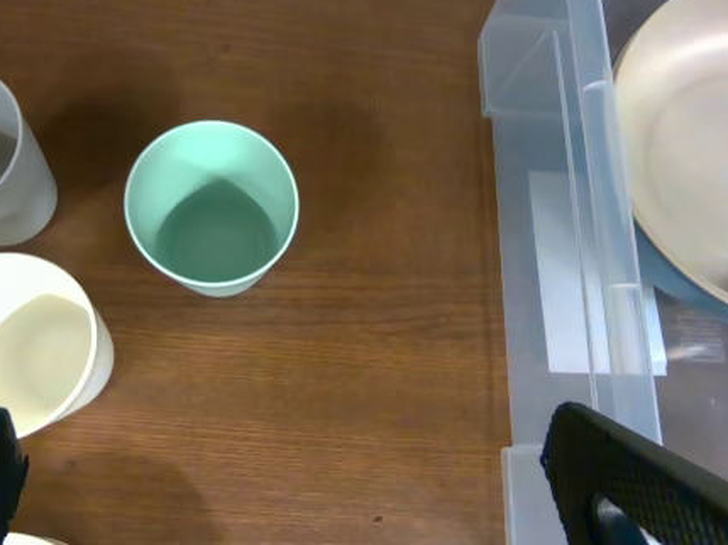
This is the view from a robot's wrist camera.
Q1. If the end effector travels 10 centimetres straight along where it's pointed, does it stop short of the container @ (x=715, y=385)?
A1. Yes.

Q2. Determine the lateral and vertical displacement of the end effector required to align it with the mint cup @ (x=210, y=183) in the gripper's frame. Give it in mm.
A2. Left: 44 millimetres and down: 34 millimetres.

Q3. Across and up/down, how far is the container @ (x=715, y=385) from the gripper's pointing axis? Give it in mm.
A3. Right: 250 millimetres and down: 143 millimetres.

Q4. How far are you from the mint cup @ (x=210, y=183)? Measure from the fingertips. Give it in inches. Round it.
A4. 9 inches.

